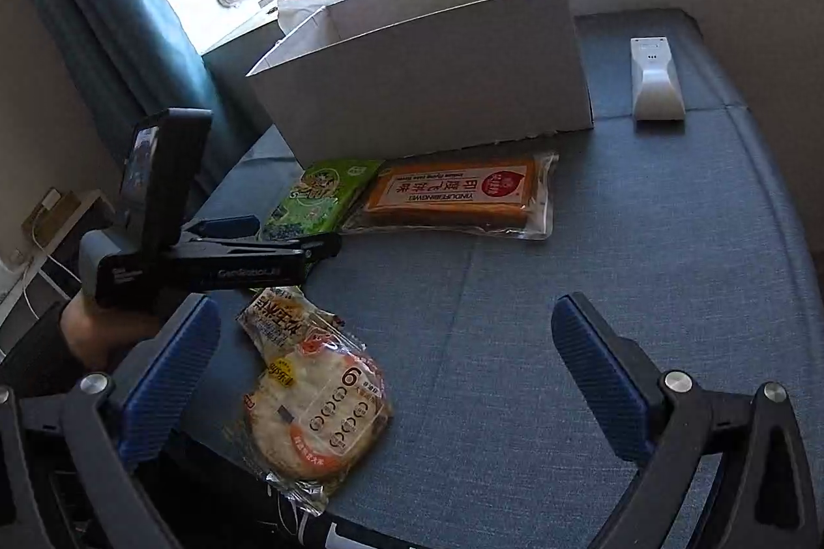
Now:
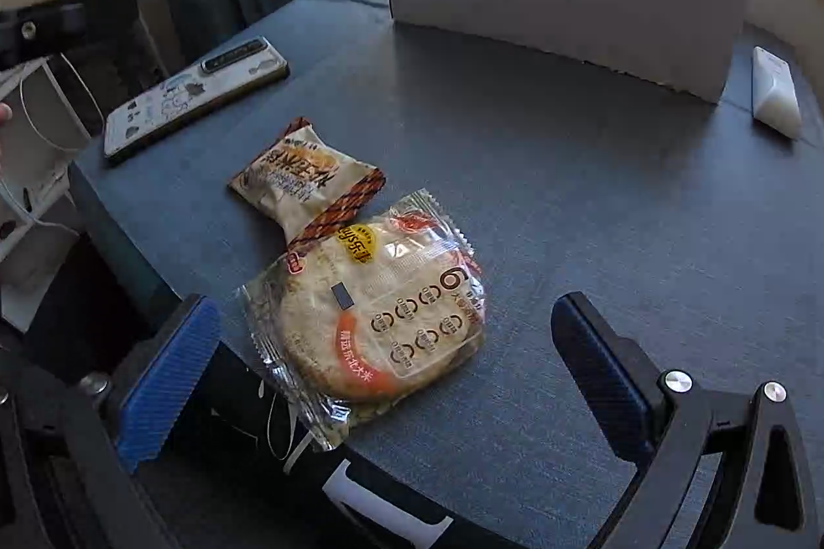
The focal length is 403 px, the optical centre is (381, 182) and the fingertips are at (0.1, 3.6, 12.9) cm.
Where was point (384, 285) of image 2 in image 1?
[309, 396]
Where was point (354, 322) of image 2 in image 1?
[299, 429]
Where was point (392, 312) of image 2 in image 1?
[320, 414]
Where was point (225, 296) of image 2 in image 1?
[225, 436]
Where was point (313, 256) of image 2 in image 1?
[258, 393]
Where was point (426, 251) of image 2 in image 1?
[328, 363]
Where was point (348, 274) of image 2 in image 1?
[284, 398]
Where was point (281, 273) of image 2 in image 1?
[251, 410]
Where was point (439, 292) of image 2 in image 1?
[345, 390]
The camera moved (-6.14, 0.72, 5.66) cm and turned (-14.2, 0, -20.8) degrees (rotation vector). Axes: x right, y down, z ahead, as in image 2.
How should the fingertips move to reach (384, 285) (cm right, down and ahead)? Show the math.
In image 1: (309, 396)
Lens distortion: too large to triangulate
Estimated depth ≈ 14.3 cm
Right of the camera = (x - centre x) · depth / focal length = (384 - 381) · 14.3 / 403 = 0.1 cm
Down from the camera = (y - centre y) · depth / focal length = (285 - 182) · 14.3 / 403 = 3.7 cm
Offset = (right, down, depth) - fingertips = (0.1, 3.7, 14.3) - (0.1, 3.6, 12.9) = (0.0, 0.1, 1.4) cm
Is that point where the fingertips would close? maybe
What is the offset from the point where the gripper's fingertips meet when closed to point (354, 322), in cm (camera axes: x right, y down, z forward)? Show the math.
In image 1: (299, 429)
Lens distortion: too large to triangulate
Estimated depth ≈ 13.6 cm
Right of the camera ≈ -0.9 cm
Down from the camera ≈ 4.9 cm
Offset = (right, down, depth) - fingertips = (-0.9, 4.9, 13.6) - (0.1, 3.6, 12.9) = (-1.0, 1.3, 0.7) cm
Is that point where the fingertips would close? maybe
